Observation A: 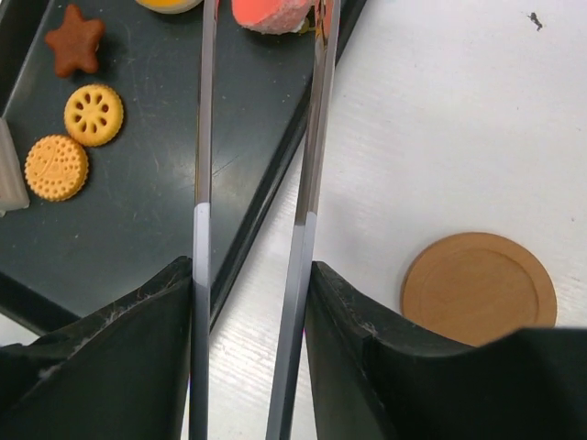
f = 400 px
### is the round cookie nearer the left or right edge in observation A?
left

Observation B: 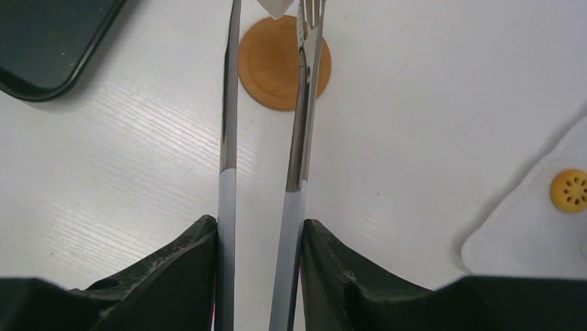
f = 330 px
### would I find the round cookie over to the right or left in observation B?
right

